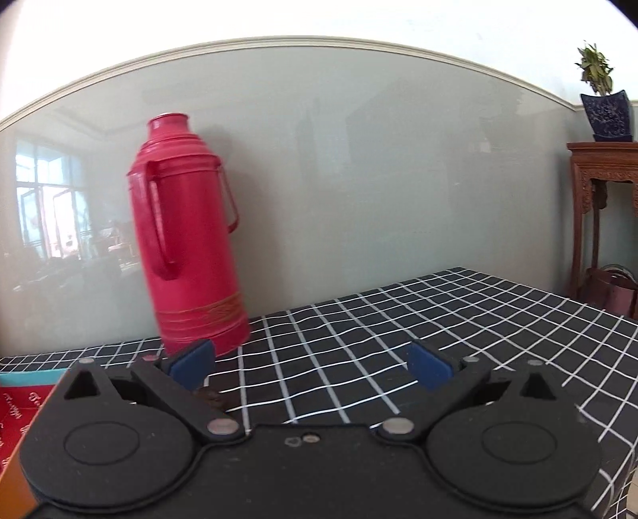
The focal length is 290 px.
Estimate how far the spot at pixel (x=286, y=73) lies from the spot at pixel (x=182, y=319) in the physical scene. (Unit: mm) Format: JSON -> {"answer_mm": 494}
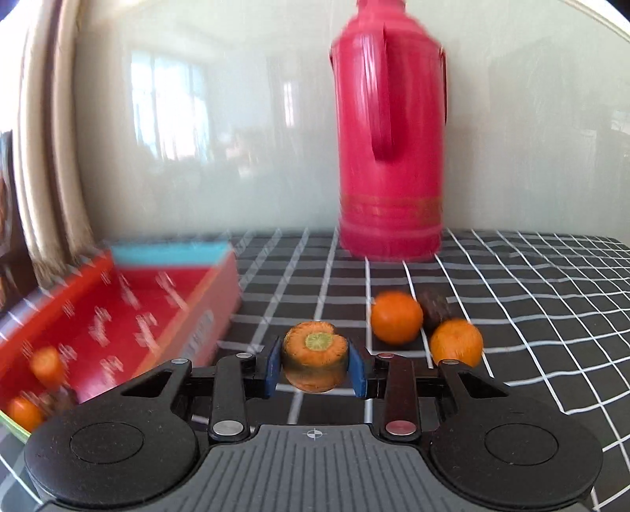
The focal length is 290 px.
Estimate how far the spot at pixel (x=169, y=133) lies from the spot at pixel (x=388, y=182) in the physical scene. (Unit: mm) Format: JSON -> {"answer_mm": 427}
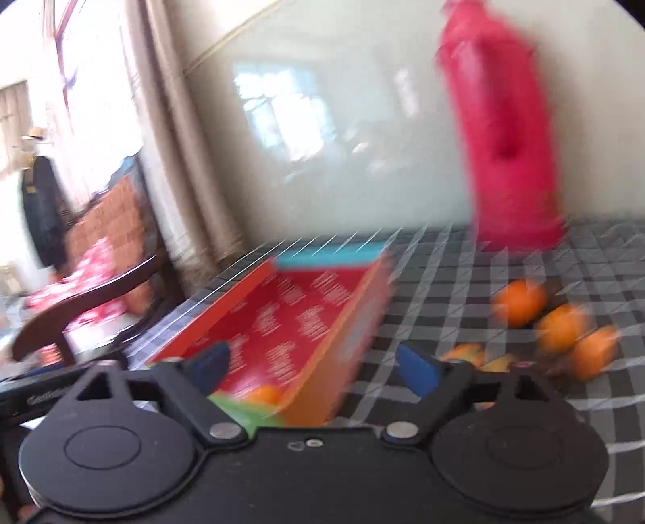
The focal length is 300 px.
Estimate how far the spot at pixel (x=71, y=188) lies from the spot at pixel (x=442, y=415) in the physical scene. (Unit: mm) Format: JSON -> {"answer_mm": 2181}
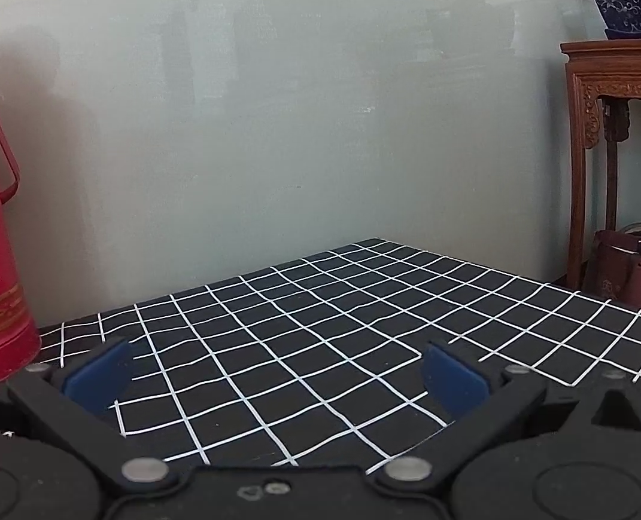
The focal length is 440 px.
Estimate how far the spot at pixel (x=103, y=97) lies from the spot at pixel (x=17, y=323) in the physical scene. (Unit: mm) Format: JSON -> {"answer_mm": 286}
